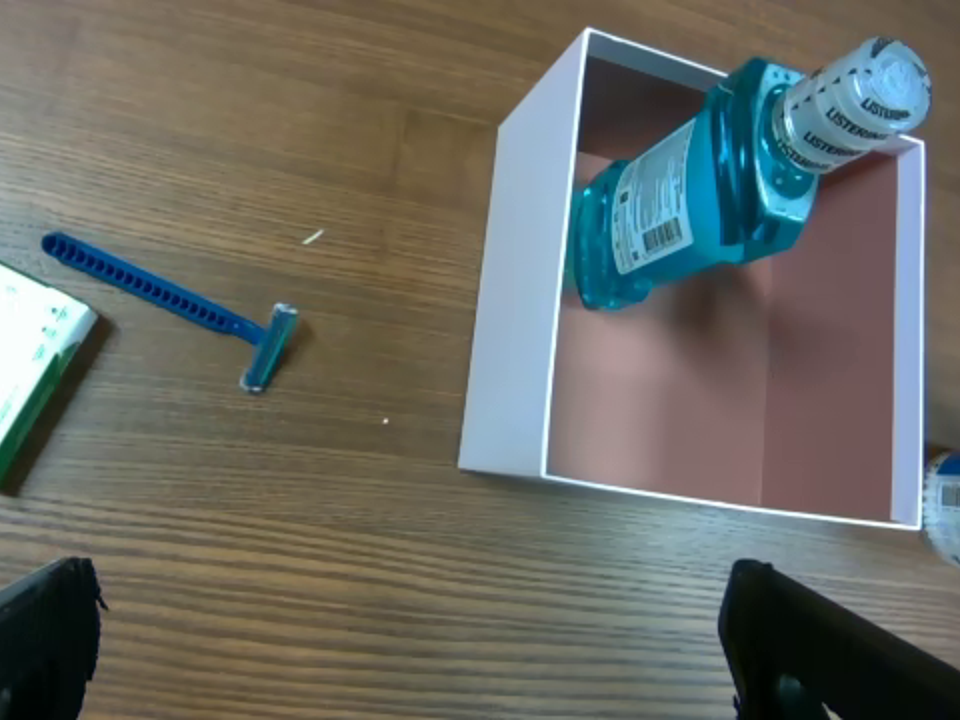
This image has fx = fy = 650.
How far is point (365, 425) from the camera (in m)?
0.319
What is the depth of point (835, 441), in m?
0.333
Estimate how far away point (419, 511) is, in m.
0.320
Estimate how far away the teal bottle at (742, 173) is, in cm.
27.3
